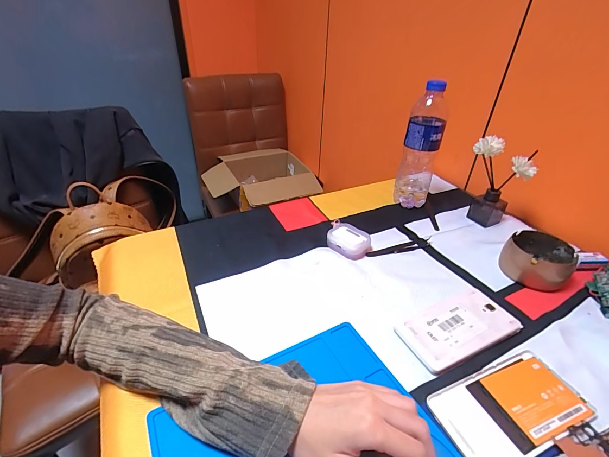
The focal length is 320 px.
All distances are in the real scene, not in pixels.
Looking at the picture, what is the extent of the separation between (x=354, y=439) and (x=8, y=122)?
2.983 feet

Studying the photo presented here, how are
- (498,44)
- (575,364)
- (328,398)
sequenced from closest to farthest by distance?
(328,398) < (575,364) < (498,44)

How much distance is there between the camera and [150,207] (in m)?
0.928

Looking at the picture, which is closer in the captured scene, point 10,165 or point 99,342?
point 99,342

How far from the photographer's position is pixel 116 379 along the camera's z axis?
0.309 m

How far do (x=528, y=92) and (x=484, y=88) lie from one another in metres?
0.105

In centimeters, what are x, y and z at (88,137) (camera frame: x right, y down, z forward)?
(-52.2, -21.9, 76.6)

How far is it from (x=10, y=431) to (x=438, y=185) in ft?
3.095

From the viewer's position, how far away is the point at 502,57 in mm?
574

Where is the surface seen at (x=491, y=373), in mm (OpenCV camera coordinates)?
(198, 153, 337)

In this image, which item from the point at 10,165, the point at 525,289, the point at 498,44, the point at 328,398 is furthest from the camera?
the point at 10,165

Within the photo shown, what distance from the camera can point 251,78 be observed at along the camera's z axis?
129.7cm

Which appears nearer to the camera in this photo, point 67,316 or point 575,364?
point 67,316

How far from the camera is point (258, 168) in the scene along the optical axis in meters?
1.357

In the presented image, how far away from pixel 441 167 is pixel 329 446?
0.623 m

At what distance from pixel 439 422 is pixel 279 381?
0.506 feet

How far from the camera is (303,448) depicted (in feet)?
0.807

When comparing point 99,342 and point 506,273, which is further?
point 506,273

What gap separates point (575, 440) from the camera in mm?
281

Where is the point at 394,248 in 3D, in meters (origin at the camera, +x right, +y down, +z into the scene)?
(0.146, 0.033, 0.514)

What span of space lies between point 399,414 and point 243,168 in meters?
1.222

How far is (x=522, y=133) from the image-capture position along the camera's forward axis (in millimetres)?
643

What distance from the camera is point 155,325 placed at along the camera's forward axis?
12.36 inches
